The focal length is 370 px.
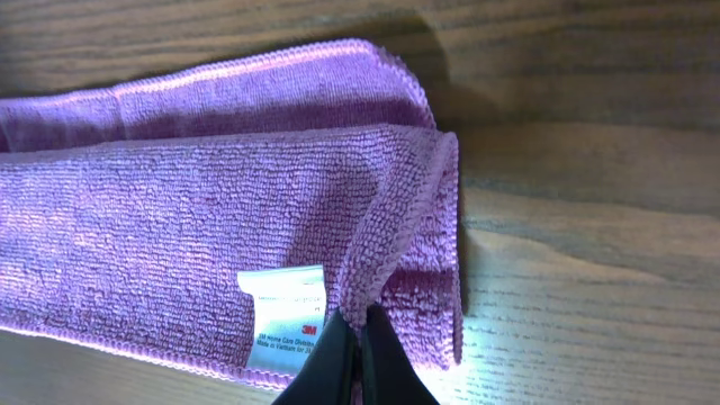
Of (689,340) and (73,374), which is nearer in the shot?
(689,340)

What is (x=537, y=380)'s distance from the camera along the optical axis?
0.14 metres

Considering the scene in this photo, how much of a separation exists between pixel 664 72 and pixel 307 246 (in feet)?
0.40

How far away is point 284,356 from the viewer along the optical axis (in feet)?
0.45

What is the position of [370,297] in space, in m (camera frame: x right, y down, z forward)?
(0.004, 0.024, 0.091)

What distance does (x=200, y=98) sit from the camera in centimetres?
15.4

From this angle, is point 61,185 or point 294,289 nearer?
point 294,289

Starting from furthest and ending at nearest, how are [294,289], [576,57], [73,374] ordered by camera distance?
1. [73,374]
2. [294,289]
3. [576,57]

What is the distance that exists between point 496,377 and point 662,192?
0.09 metres

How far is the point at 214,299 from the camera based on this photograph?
149 millimetres

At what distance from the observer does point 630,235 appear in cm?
11.7

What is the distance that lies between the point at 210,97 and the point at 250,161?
3.8 cm

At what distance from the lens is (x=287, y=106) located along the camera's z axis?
143 millimetres

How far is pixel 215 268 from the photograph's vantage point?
0.484 ft

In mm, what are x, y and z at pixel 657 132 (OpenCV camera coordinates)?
(90, -21, 108)

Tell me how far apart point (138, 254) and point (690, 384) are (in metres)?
0.21

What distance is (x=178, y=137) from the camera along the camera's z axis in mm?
164

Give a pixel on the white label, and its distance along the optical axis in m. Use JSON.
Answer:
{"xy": [285, 309], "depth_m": 0.136}
